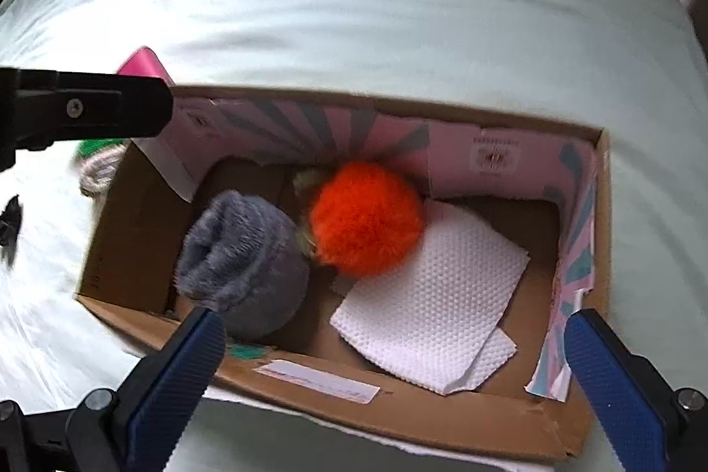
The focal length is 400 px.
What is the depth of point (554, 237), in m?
0.240
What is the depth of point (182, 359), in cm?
8.1
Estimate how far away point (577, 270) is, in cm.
18.0
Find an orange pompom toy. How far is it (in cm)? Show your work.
Position in the image: (364, 219)
Edge pixels: (340, 272), (391, 170)
Span in the image = √((391 - 340)² + (272 - 170)²) = 114 px
Actual span ≈ 6.5 cm
Distance from the camera = focal length · actual span / span in the image = 400 · 6.5 / 114 = 22.8 cm
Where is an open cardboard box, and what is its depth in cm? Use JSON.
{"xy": [457, 417], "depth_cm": 17.0}
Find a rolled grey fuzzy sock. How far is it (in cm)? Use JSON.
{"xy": [240, 267], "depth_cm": 20.9}
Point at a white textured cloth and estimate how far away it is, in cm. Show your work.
Position in the image: (437, 308)
Edge pixels: (394, 375), (495, 231)
Span in the image = √((495 - 394)² + (375 - 231)²) = 176 px
Actual span ≈ 10.5 cm
Distance from the camera = focal length · actual span / span in the image = 400 · 10.5 / 176 = 23.9 cm
